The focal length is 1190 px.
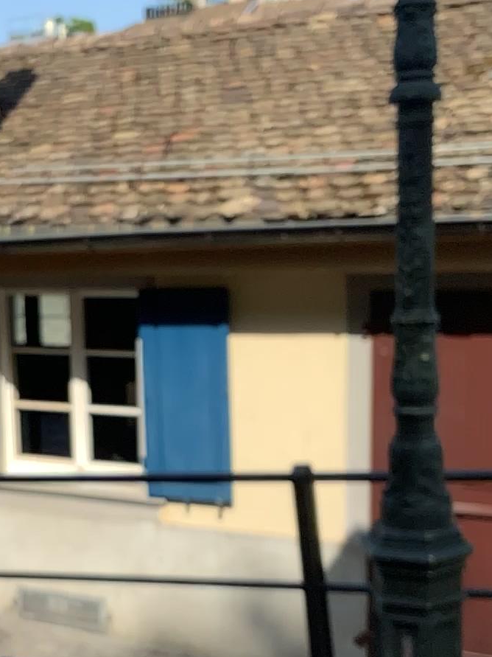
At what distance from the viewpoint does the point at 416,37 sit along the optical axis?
9.23 feet

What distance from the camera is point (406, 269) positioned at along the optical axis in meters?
2.84

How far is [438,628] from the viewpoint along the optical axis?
281 cm

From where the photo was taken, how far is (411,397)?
2812mm

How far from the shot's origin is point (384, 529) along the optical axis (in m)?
2.82

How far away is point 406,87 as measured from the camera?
9.11 ft
